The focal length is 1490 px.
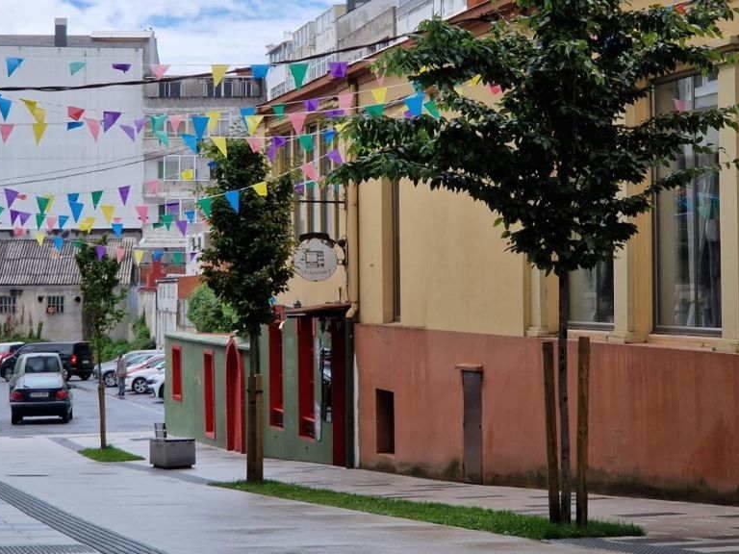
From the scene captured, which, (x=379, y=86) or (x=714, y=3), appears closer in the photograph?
(x=714, y=3)

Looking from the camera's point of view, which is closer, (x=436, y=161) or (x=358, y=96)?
(x=436, y=161)

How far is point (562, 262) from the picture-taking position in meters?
12.0

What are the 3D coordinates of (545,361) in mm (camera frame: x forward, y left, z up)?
(12323, -1456, -698)

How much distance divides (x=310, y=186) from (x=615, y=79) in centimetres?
1718

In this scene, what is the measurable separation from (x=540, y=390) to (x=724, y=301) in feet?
14.0

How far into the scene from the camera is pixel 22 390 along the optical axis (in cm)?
4530

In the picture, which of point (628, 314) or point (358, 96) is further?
point (358, 96)

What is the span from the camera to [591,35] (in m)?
12.0

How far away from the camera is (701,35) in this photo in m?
12.2

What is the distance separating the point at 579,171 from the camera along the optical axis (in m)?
11.9

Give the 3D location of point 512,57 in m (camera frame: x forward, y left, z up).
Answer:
(11.83, -1.14, 1.75)

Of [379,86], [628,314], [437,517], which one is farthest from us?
[379,86]

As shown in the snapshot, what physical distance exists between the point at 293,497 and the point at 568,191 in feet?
27.2

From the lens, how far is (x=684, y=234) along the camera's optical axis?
1616cm

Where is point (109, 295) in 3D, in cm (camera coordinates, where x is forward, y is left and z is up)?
(3411, 593, -43)

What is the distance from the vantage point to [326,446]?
27.4m

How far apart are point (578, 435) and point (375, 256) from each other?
45.3 feet

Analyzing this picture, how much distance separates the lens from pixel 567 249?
11906 mm

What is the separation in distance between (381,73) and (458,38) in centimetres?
71

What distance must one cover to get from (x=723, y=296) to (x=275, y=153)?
610 inches

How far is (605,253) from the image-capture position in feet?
39.5

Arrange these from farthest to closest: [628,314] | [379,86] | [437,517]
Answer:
[379,86] → [628,314] → [437,517]
